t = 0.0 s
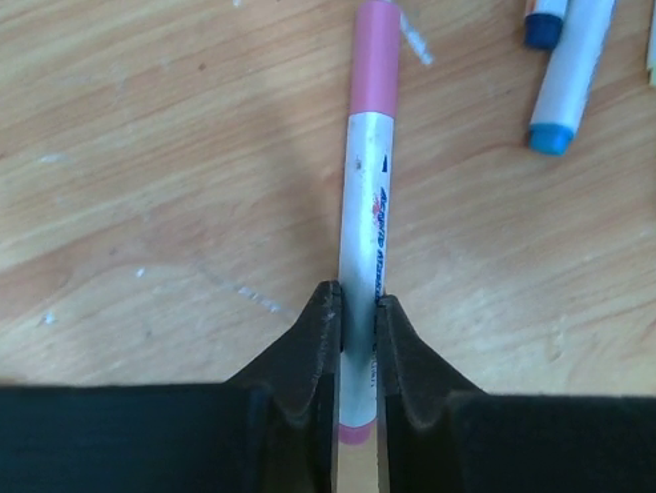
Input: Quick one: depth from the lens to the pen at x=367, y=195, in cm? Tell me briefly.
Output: 13.9 centimeters or so.
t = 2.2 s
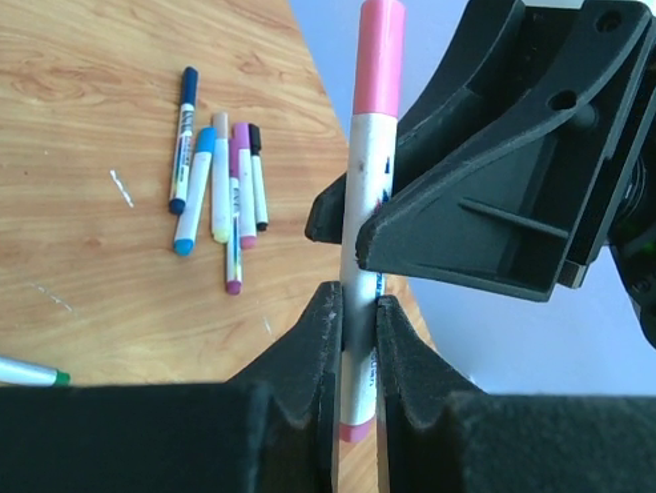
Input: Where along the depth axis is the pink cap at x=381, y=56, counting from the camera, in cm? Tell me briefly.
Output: It's about 13.4 centimeters away.
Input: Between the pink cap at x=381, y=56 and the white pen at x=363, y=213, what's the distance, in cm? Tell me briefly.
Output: About 4.1 centimeters.
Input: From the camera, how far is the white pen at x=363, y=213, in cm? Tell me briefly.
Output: The camera is 13.8 centimeters from the white pen at x=363, y=213.
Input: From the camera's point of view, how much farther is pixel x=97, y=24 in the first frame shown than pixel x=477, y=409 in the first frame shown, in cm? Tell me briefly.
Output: 11.3 centimeters farther.
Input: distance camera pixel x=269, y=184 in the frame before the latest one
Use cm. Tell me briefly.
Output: 15.2 centimeters or so.
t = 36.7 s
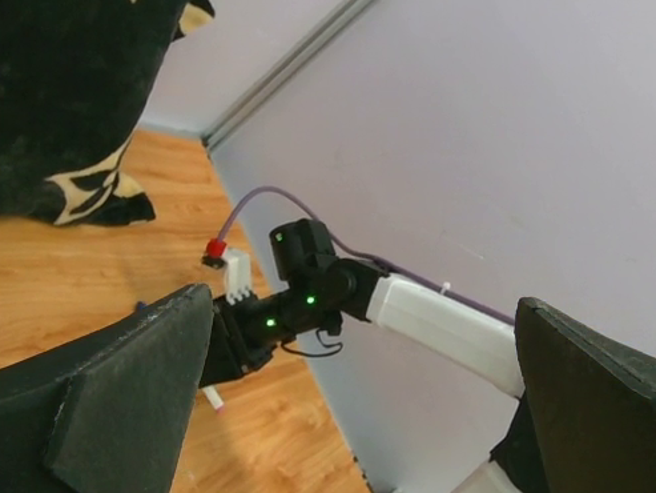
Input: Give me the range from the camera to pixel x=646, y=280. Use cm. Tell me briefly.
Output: It's roughly 66.7 centimeters from the lens.
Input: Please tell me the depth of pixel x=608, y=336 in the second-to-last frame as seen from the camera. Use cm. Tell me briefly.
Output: Maybe 61.6 centimeters.
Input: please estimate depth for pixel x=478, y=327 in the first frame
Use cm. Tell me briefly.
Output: Roughly 15.5 centimeters from the viewpoint.
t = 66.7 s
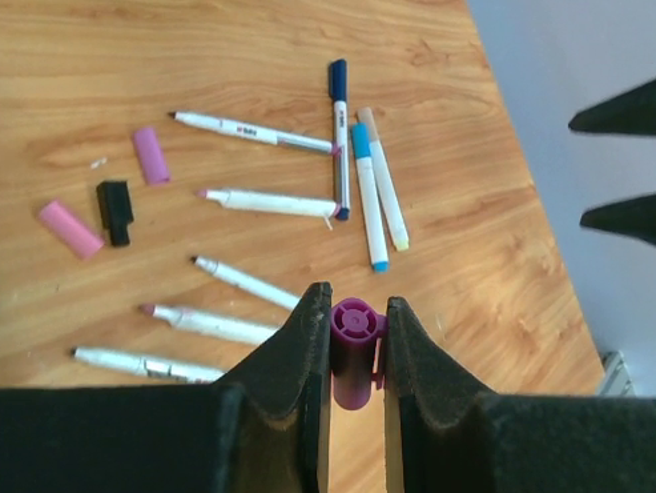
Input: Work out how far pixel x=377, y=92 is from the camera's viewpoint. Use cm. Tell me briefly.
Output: It's roughly 46.7 centimeters from the lens.
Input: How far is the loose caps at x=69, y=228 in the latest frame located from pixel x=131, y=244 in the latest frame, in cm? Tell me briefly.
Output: I'd say 3.3 centimeters.
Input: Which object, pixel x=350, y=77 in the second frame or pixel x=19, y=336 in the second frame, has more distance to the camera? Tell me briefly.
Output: I'd go with pixel x=350, y=77 in the second frame.
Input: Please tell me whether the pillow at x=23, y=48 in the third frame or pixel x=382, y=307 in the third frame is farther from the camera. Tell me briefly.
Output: The more distant is pixel x=382, y=307 in the third frame.
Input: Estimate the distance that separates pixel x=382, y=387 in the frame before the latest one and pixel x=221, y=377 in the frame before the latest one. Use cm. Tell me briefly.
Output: roughly 33.0 centimeters
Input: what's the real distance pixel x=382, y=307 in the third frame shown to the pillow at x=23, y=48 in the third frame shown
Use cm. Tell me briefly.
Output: About 39.4 centimeters, straight-line.
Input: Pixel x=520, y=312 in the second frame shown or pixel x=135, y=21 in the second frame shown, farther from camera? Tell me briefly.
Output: Pixel x=520, y=312 in the second frame shown is more distant.
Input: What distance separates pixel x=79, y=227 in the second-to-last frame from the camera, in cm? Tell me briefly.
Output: 67.7 centimeters.
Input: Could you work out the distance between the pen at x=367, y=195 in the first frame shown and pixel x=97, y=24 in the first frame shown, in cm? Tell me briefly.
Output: It's about 9.0 centimeters.
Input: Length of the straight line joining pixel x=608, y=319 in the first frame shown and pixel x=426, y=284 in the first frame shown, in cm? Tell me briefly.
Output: About 5.8 centimeters apart.
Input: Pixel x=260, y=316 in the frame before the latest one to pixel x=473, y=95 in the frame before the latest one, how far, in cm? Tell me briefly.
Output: Best guess: 46.5 centimeters.
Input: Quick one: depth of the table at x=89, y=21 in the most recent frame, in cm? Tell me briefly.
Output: I'd estimate 29.8 centimeters.
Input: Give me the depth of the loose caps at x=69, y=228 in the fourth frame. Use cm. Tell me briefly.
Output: It's about 25.6 centimeters away.
